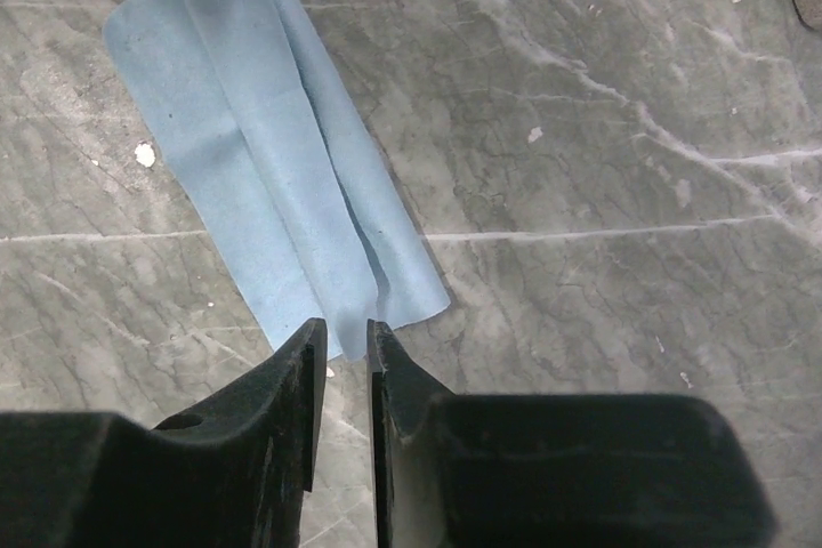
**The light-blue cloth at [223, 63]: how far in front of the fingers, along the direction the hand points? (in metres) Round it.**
0.07 m or so.

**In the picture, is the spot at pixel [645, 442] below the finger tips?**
Yes.

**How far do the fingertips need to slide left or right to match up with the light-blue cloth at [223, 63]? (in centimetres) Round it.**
4 cm to the left, approximately.

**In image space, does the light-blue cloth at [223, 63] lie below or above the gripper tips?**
The light-blue cloth at [223, 63] appears above the gripper tips in the photo.

